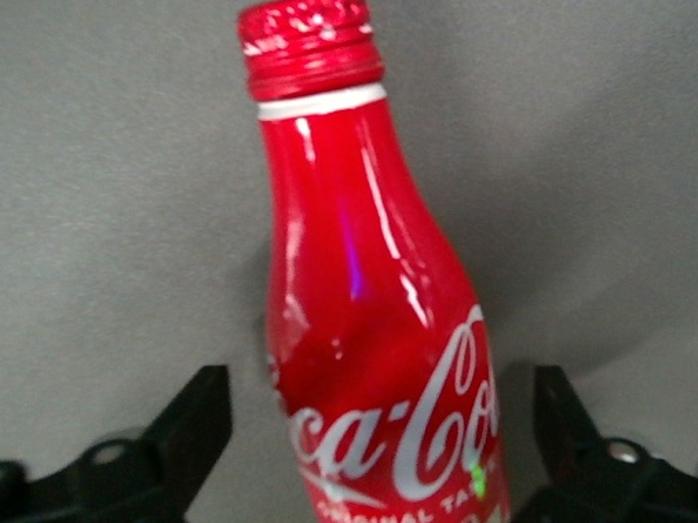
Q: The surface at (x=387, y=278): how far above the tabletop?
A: It's 3.9 cm up.
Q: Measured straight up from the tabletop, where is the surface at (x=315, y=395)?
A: It's 4.2 cm up.
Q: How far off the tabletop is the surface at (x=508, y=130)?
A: It's 0.0 cm up.
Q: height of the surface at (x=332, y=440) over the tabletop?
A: Its height is 4.4 cm.
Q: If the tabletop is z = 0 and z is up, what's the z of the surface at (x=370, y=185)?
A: It's 3.4 cm up.
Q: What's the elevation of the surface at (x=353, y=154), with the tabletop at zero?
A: It's 3.3 cm up.
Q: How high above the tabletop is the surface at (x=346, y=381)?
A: Its height is 4.4 cm.
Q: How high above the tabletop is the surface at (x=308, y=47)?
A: Its height is 3.1 cm.
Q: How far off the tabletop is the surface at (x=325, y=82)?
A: Its height is 3.2 cm.
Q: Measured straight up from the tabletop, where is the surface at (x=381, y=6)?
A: Its height is 0.0 cm.
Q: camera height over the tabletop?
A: The camera is at 14.1 cm.
